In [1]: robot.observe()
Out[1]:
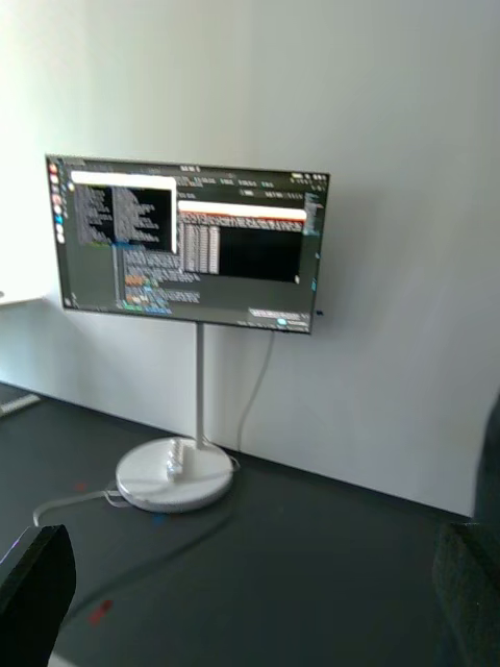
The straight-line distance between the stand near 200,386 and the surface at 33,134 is 1.6 metres.
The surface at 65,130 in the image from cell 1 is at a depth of 2.1 metres.
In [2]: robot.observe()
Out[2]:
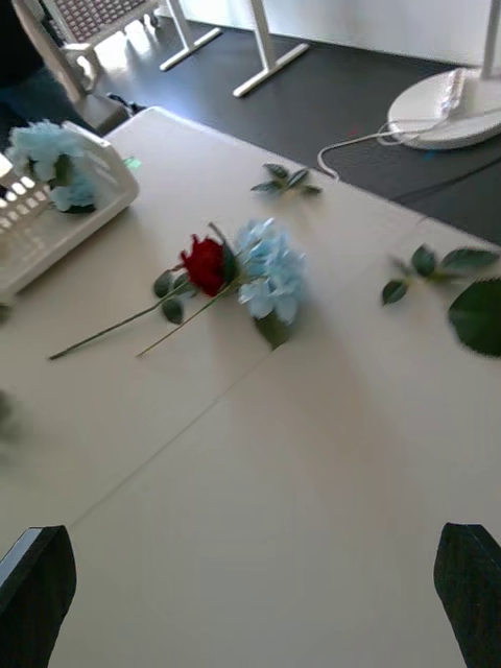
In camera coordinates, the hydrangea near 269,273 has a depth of 0.5 metres.
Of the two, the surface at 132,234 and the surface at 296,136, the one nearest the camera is the surface at 132,234.
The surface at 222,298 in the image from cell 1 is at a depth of 1.7 metres.
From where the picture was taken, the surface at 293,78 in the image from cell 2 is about 2.5 metres away.
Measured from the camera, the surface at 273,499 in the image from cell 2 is 0.4 metres away.
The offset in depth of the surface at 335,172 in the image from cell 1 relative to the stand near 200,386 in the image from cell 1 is -0.4 metres.
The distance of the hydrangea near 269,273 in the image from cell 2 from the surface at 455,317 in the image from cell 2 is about 0.2 metres.
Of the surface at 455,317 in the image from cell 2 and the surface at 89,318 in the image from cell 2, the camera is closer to the surface at 455,317 in the image from cell 2.
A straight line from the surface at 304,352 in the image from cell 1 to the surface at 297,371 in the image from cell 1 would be 0.1 metres long.
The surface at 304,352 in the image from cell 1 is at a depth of 1.9 metres.
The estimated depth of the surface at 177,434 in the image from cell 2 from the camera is 0.5 metres.
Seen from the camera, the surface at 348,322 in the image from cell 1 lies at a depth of 1.8 metres.
